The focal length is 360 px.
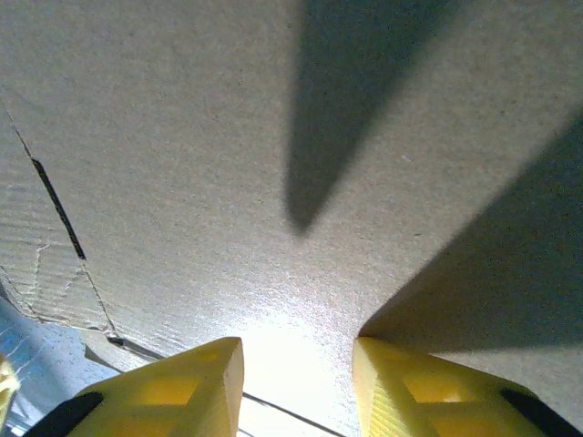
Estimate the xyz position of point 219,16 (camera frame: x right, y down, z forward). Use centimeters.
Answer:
(-1.3, -3.5, 6.0)

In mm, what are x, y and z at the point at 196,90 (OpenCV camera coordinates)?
(-19, -26, 70)

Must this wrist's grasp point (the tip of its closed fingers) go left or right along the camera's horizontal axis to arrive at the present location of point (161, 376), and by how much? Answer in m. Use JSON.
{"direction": "left", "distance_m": 0.027}

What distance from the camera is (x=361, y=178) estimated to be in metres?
0.07

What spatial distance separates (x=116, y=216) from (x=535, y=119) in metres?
0.10

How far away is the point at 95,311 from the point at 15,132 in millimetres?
86

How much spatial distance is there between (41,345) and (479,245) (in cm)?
26.9

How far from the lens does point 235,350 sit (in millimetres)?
82

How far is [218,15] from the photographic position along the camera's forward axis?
0.06 meters

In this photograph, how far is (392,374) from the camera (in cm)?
6.9

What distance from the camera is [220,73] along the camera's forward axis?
6.6 centimetres

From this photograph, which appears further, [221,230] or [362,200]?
[221,230]

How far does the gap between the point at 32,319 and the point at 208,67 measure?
21.1cm

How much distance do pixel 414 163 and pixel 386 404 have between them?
0.04m

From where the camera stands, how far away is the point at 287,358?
0.11 m

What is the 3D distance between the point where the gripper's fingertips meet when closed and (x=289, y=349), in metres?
0.02

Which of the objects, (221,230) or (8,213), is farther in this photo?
(8,213)

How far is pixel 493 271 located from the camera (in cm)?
6.7

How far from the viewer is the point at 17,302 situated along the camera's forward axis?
0.20 metres

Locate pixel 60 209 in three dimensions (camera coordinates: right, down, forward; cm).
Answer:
(-7.7, -0.4, 11.8)

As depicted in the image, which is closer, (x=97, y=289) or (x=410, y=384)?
(x=410, y=384)

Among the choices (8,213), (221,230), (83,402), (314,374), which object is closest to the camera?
(83,402)

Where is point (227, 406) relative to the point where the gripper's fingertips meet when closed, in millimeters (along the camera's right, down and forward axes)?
(-15, 4, -19)

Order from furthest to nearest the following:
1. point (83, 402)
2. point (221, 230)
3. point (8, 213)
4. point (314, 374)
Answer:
point (8, 213) → point (314, 374) → point (221, 230) → point (83, 402)

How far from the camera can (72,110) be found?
8.8 centimetres

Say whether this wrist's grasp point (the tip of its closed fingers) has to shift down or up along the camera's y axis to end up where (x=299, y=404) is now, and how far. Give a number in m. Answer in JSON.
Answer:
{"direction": "down", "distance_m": 0.032}

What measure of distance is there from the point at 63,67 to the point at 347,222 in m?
0.07
